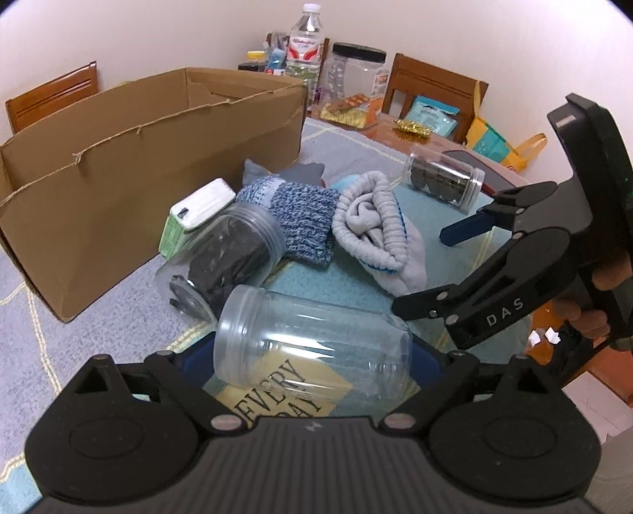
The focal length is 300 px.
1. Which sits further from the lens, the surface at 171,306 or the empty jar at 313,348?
the surface at 171,306
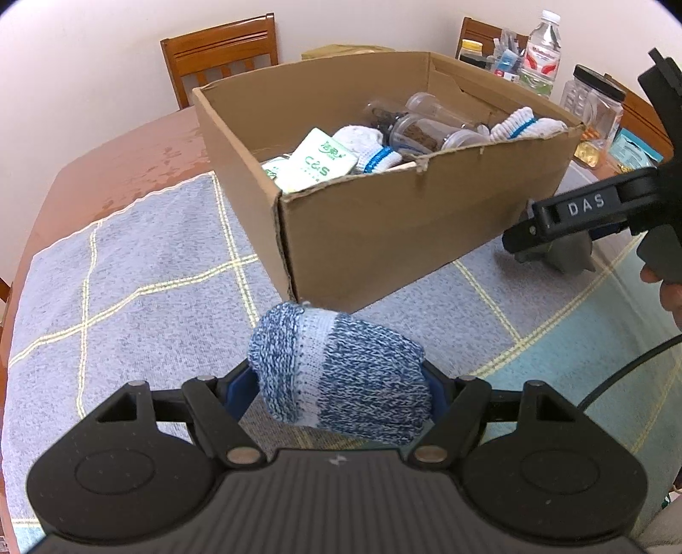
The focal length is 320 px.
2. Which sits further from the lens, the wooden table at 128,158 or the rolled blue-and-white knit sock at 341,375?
the wooden table
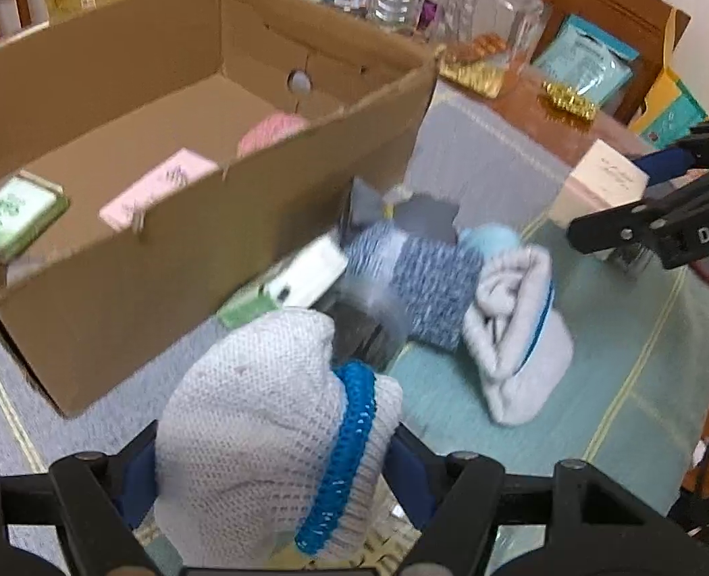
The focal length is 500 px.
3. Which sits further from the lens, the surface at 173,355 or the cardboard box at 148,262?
the surface at 173,355
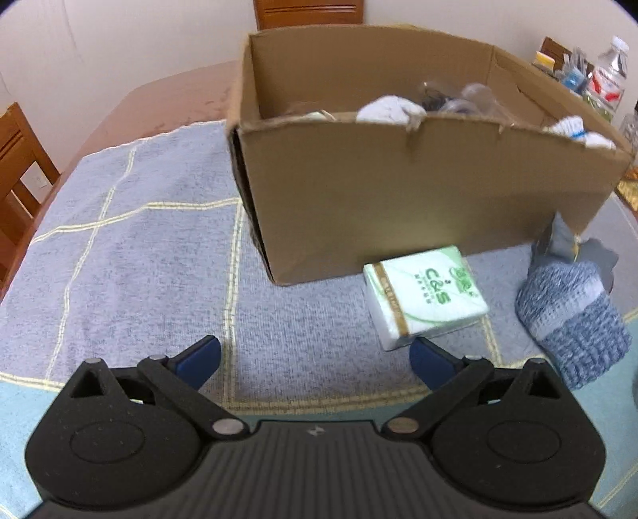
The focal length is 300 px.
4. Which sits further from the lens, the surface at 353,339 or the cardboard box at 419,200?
the surface at 353,339
